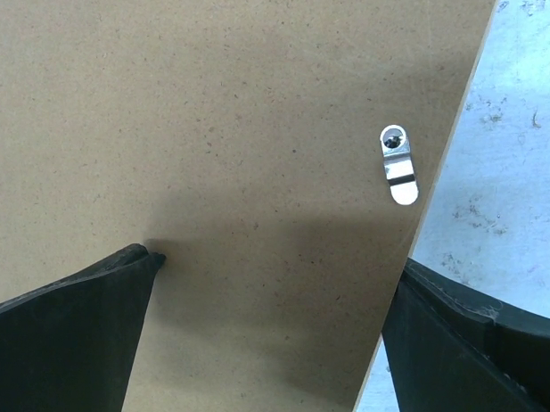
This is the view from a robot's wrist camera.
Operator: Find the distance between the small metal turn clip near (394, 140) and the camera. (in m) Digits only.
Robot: 0.108
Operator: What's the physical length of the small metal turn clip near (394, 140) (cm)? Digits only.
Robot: 2.3
